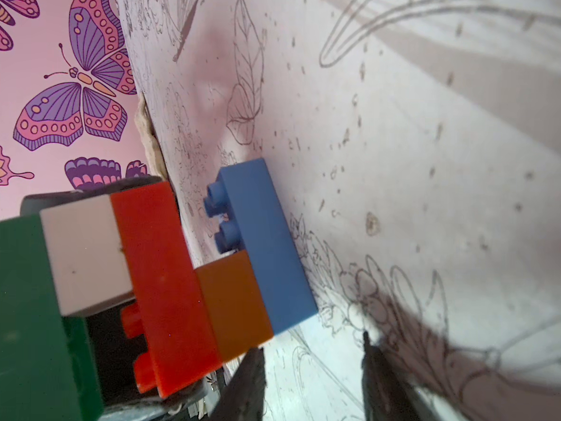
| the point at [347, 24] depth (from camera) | 2.8 in. |
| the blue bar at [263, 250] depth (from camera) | 4.9 in. |
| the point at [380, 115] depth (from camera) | 2.7 in. |
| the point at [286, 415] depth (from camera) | 8.4 in. |
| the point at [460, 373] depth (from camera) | 2.7 in. |
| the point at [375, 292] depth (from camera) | 3.5 in. |
